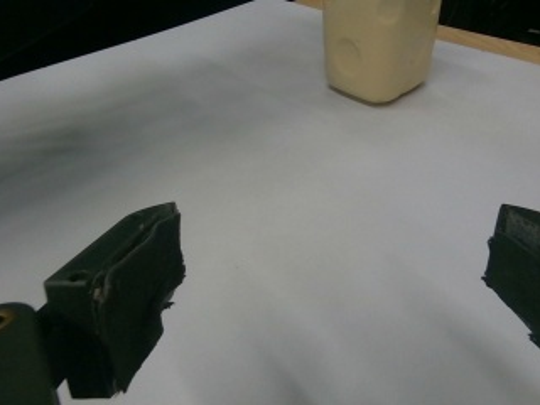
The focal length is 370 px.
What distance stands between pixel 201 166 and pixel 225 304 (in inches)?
5.17

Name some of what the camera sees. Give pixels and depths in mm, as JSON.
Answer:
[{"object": "cup", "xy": [378, 46], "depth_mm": 289}]

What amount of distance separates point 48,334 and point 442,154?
0.273 metres

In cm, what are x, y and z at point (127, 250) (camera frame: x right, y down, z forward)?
(-2.7, 0.9, 7.2)

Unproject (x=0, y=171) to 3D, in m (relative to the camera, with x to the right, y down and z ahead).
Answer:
(-0.232, -0.027, 0.334)

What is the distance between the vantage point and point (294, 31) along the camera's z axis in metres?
0.497

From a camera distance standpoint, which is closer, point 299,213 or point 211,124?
point 299,213

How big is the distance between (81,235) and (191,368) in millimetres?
133

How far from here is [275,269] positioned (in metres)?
0.215

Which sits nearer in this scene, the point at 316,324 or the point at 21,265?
the point at 316,324

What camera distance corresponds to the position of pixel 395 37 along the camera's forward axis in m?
0.284

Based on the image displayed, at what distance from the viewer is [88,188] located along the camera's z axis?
298mm

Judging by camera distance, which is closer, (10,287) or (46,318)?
(46,318)

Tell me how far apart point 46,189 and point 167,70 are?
217mm

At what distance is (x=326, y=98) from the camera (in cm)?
35.3

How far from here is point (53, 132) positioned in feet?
1.220

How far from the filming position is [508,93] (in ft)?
1.046

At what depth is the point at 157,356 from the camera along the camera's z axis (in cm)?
18.7
